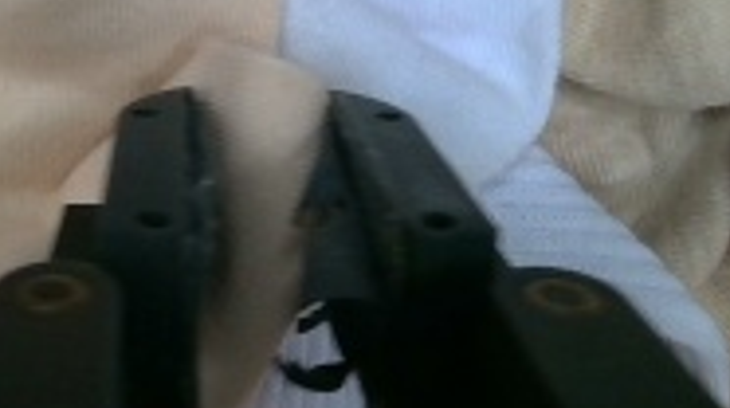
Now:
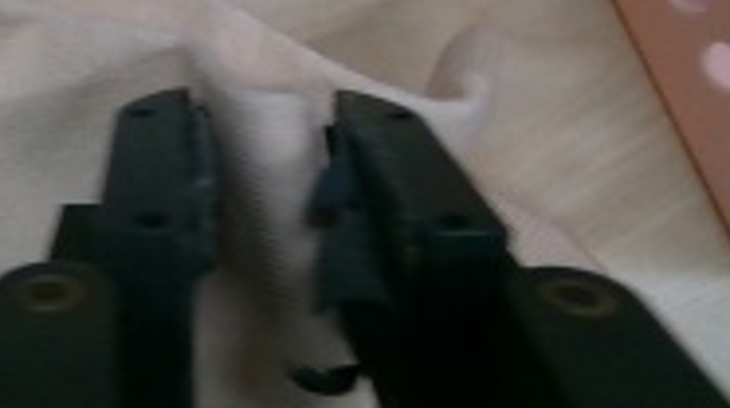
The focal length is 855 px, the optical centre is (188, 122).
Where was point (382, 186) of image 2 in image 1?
on the gripper
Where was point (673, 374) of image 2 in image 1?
on the gripper
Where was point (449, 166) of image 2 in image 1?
on the gripper
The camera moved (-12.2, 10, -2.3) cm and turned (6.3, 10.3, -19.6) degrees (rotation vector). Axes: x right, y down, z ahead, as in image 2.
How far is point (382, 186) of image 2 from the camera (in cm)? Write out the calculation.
Match in image 1: it moves with the camera, so can't triangulate
Depth by eye ≈ 8.8 cm
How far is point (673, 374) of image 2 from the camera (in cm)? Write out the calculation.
Match in image 1: it moves with the camera, so can't triangulate
Depth by eye ≈ 6.3 cm
